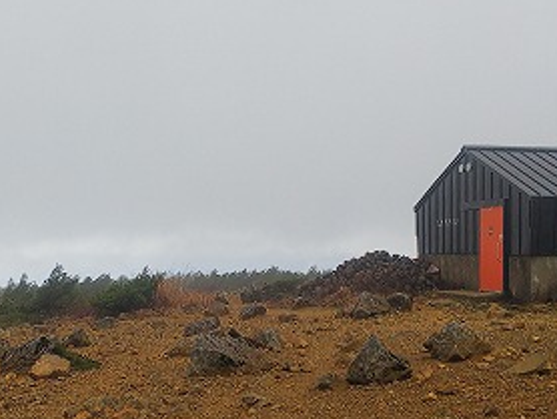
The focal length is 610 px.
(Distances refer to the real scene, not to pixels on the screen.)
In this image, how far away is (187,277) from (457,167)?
54.7 ft

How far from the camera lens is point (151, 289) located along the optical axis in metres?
18.2

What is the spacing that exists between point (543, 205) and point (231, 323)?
35.6 feet

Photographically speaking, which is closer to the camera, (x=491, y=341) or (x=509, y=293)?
(x=491, y=341)

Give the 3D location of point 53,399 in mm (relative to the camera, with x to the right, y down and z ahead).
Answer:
(-3064, 2609, 7844)

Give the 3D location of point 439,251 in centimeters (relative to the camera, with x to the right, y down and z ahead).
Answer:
(642, 184, 2495)

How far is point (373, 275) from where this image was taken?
22633mm

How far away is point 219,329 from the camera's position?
36.3ft

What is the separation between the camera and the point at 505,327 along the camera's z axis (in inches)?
495

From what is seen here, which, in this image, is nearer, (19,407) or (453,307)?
(19,407)

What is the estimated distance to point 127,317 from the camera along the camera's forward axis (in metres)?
16.1

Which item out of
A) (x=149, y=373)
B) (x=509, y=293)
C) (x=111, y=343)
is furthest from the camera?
(x=509, y=293)

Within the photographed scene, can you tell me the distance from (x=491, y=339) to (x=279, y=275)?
79.1ft

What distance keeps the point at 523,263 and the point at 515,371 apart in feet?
38.2

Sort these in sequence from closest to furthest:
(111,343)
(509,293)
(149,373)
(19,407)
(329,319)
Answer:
(19,407) < (149,373) < (111,343) < (329,319) < (509,293)

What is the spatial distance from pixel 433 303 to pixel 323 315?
4.06 m

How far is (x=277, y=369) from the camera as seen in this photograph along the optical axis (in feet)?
30.7

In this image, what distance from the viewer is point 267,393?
318 inches

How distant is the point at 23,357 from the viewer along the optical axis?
934 centimetres

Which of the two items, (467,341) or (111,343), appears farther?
(111,343)

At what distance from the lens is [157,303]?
17.9 metres

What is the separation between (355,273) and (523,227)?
20.6ft

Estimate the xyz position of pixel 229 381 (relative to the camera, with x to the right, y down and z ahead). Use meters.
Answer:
(-0.74, 2.58, 8.74)
